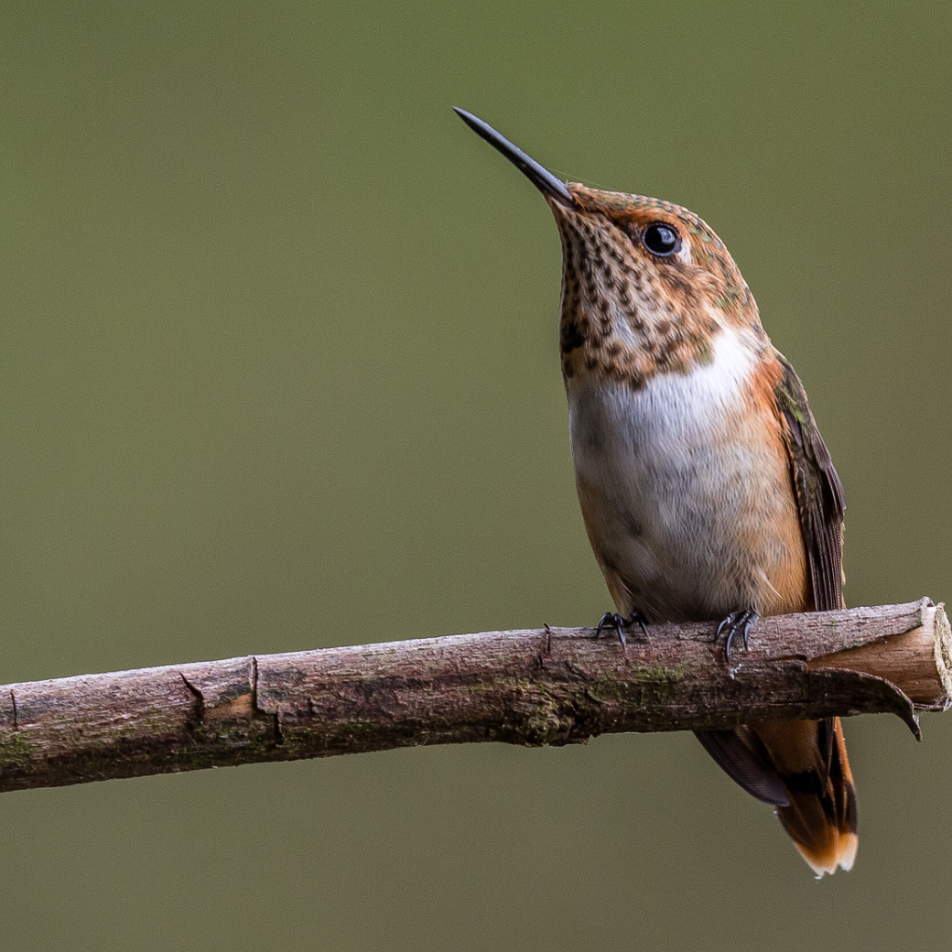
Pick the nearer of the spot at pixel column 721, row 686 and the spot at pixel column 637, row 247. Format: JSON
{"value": "spot at pixel column 721, row 686"}
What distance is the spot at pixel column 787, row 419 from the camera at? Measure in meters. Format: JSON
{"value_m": 0.182}
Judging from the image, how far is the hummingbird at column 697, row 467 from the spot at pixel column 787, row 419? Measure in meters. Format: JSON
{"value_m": 0.013}
